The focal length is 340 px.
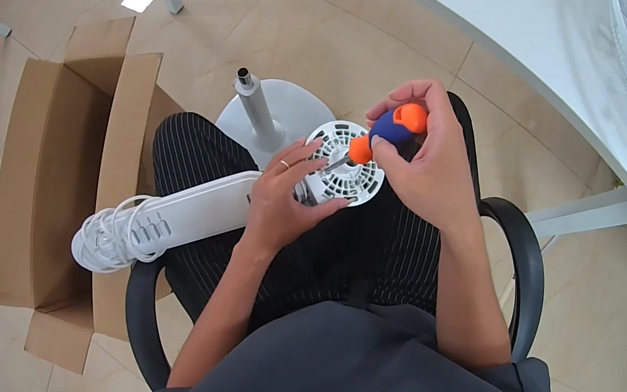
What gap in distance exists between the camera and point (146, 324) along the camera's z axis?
415 millimetres

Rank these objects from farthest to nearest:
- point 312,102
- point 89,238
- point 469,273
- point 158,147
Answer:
point 312,102
point 158,147
point 89,238
point 469,273

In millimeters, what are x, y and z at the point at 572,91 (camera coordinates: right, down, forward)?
(363, -149, 355)

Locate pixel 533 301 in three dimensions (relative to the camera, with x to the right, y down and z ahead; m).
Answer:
(0.337, 0.162, 0.419)

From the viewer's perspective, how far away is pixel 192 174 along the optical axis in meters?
0.502

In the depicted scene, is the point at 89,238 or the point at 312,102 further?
the point at 312,102

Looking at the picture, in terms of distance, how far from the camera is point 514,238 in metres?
0.442

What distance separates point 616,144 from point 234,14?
131.5 centimetres

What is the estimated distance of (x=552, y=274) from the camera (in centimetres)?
114.3

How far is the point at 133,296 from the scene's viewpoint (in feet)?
1.395

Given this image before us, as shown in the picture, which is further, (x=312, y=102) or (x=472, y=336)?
(x=312, y=102)

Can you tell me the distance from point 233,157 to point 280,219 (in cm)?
21.4

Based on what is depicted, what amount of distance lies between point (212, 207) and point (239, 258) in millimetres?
88

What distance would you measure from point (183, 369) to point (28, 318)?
1.895 ft

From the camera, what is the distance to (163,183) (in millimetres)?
504

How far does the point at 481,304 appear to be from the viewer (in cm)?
29.0

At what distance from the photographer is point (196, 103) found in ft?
3.473

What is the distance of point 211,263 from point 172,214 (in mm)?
90

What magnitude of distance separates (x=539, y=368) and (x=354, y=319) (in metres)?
0.237

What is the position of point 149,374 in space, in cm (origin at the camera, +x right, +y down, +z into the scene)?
(-25.0, 26.7, 41.3)

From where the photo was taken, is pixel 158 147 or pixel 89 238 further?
pixel 158 147

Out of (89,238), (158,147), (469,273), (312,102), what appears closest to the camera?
(469,273)

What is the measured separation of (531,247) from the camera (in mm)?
431
